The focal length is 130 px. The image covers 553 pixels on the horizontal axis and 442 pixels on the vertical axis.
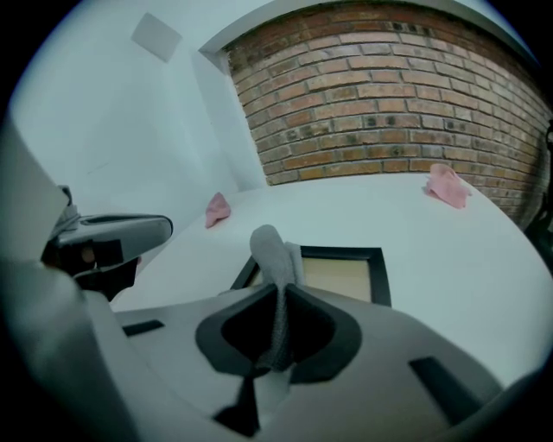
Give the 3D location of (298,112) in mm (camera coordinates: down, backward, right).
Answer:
(-433, -430, 67)

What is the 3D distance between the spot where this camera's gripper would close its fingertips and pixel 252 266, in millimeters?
52

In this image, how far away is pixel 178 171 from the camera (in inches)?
15.86

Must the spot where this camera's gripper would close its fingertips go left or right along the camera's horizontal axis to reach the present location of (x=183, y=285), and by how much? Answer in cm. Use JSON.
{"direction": "left", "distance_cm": 14.5}

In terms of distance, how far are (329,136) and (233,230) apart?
0.497m

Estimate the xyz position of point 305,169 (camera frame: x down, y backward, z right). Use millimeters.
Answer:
(-234, -563, 107)

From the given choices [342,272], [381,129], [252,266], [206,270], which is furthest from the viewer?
[381,129]

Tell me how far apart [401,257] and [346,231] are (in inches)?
3.02

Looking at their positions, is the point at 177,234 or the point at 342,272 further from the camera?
the point at 177,234

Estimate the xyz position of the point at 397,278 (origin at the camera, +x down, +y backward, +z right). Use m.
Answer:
(0.056, -0.095, 0.112)

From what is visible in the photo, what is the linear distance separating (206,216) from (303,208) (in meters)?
0.267

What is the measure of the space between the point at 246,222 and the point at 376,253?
0.770 feet

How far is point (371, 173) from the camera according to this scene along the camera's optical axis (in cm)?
46.8

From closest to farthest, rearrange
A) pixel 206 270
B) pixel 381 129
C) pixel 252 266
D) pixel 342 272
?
pixel 342 272 < pixel 252 266 < pixel 206 270 < pixel 381 129

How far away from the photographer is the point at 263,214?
0.278 meters

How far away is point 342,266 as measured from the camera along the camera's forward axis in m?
0.121

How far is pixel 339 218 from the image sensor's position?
19.7cm

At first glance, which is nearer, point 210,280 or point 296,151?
point 210,280

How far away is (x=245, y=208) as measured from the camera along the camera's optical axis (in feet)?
1.111

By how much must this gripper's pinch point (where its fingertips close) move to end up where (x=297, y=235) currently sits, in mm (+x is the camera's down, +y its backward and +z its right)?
(-32, -87, 31)

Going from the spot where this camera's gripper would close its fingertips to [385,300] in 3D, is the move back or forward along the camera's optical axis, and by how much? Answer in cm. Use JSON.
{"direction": "back", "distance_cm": 3.0}

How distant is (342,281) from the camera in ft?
0.354

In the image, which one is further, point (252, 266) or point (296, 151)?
point (296, 151)

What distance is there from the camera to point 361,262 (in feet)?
0.379

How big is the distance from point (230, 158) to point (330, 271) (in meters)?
0.518

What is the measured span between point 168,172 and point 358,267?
59.2 cm

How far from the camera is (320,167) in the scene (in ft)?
1.747
